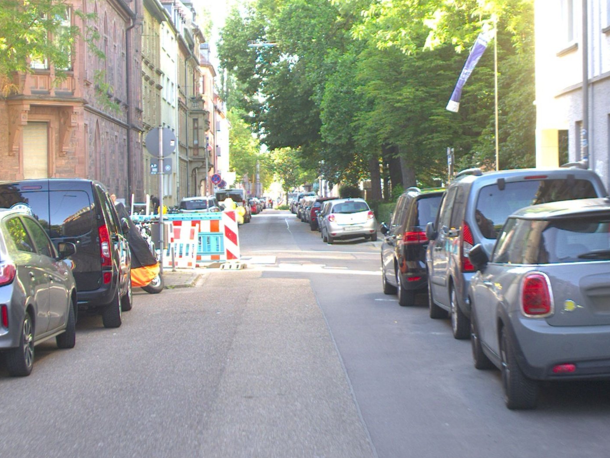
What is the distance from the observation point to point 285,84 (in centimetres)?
7887

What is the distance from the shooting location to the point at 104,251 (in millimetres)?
17123

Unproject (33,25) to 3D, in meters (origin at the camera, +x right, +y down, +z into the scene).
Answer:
(-7.09, -5.27, 38.80)

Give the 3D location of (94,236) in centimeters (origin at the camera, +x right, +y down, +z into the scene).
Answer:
(-243, 8, 1719)

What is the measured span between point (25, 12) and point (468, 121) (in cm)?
2174

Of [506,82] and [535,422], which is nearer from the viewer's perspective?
[535,422]

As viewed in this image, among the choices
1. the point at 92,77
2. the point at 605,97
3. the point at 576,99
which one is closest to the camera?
the point at 605,97

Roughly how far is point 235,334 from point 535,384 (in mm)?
6483

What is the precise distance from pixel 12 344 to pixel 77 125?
1441 inches

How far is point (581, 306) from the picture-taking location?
10.1 metres

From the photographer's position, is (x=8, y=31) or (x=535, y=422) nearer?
(x=535, y=422)

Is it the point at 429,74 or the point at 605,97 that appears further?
the point at 429,74

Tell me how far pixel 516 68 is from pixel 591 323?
149 feet

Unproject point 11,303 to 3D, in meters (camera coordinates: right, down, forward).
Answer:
(-2.48, 0.63, 12.55)

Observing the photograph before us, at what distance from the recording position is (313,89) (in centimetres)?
7719

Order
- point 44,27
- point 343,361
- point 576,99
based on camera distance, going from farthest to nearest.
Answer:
1. point 44,27
2. point 576,99
3. point 343,361

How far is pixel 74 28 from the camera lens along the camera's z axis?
4001cm

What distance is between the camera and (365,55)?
211ft

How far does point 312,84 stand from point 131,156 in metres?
17.5

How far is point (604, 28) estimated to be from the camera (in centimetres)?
2570

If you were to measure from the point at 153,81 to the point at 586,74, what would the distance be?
142 ft

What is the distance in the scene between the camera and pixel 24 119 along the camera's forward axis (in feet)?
155

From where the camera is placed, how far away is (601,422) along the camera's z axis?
32.9 feet
